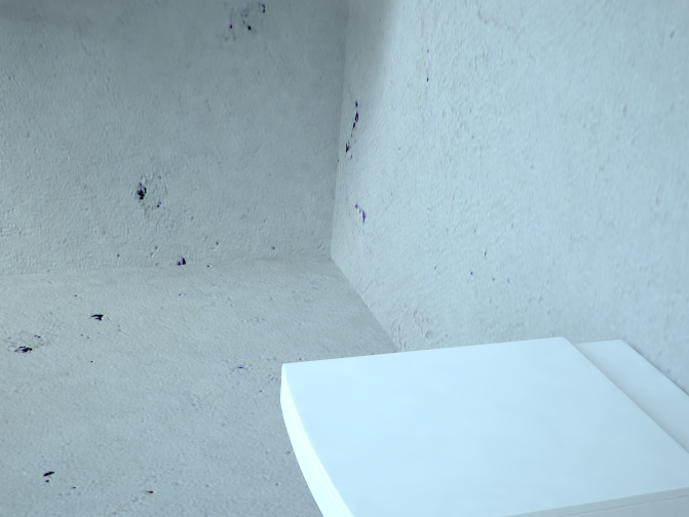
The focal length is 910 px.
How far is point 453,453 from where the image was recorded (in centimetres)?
86

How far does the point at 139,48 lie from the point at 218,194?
14.7 inches

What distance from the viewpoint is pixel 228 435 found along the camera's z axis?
1.53m

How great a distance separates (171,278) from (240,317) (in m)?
0.24

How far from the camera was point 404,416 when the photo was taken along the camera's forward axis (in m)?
0.91

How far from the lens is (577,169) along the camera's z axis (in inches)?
47.3

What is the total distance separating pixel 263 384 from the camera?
5.54ft

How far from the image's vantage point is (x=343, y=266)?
7.10 feet

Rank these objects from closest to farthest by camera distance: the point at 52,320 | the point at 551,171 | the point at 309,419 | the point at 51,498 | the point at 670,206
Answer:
the point at 309,419
the point at 670,206
the point at 551,171
the point at 51,498
the point at 52,320

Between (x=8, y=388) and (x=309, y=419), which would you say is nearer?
(x=309, y=419)

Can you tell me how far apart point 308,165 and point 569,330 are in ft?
3.38

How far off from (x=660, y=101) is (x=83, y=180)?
1.33 meters

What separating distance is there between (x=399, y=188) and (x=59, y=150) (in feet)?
2.43

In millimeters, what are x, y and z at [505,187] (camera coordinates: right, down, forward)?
(244, -108, 1387)

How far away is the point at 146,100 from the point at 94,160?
0.57 ft

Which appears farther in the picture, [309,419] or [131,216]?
[131,216]

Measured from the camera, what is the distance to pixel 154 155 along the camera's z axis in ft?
6.61

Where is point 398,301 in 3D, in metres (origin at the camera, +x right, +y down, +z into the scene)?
(0.11, 0.09, 1.83)

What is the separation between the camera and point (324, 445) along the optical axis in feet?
2.80

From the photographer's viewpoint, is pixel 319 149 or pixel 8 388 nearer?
pixel 8 388

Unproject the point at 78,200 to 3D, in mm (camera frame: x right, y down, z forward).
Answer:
(-586, -128, 2004)

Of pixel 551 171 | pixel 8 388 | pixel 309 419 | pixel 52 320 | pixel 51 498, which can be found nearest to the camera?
pixel 309 419

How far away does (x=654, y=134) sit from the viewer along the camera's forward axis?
1.05m
